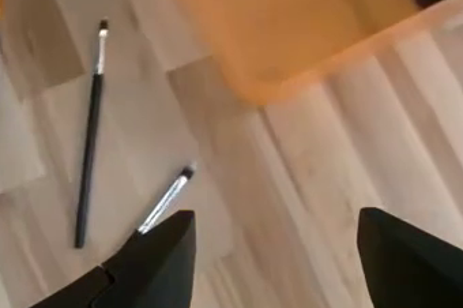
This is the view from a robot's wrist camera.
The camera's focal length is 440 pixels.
Quick one: fingertip distance to the brush at 162,199? [cm]
Answer: 16.2cm
